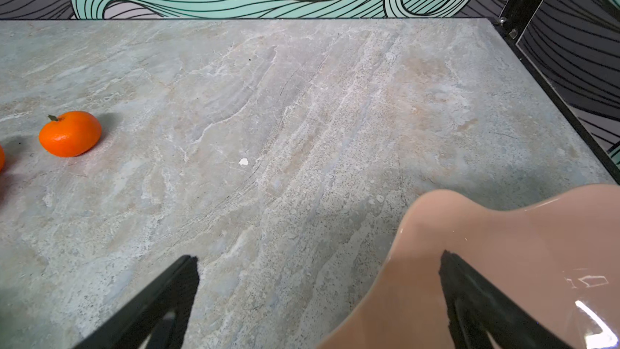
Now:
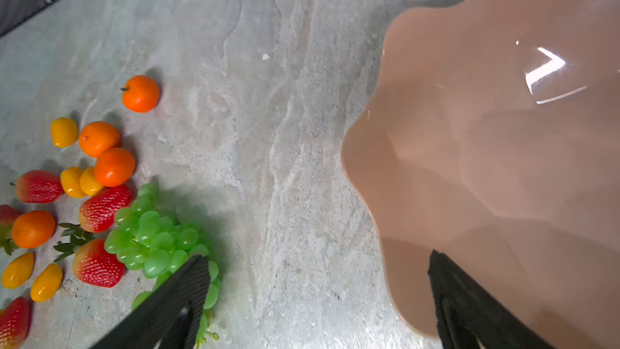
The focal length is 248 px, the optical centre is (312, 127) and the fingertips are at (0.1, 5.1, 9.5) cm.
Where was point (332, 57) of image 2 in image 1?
[321, 200]
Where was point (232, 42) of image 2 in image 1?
[216, 129]
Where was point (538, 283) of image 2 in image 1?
out of view
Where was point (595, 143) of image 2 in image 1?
out of view
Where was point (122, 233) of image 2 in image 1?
out of view
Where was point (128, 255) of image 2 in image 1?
out of view
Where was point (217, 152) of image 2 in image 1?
[103, 259]
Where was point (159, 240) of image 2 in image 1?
out of view
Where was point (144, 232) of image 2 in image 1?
out of view
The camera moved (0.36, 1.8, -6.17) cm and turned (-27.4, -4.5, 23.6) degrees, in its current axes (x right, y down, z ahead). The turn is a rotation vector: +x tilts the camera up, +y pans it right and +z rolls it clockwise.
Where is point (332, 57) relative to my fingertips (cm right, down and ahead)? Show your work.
Same point in image 1: (321, 200)
Lens distortion: small, but non-square pixels can throw off triangulation
Depth ≈ 26.2 cm
Right of the camera ≈ 2.1 cm
Down from the camera ≈ -6.9 cm
Offset = (right, down, depth) − fingertips = (2.1, -6.9, 26.2) − (0.1, 5.1, 9.5) = (2.0, -12.0, 16.7) cm
Between the fingers? no
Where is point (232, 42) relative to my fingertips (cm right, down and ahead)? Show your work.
Same point in image 1: (216, 129)
Lens distortion: small
Corrected for the turn = (216, 129) rotated by (27.4, 4.5, -23.6) degrees = (215, 46)
Shift in x = 215 − 232 = -17 px
Pixels from centre = 215 − 312 = -97 px
Depth = (focal length × move right − pixels from centre × move ahead) / shift = (248 × 0.36 − (-97) × (-6.17)) / (-17) = (89.28 − 598.49) / (-17) = -509.21 / (-17) = 30.0 cm
Right of the camera ≈ -9.6 cm
Down from the camera ≈ -9.6 cm
Offset = (right, down, depth) − fingertips = (-9.6, -9.6, 30.0) − (0.1, 5.1, 9.5) = (-9.7, -14.7, 20.5) cm
Between the fingers? no
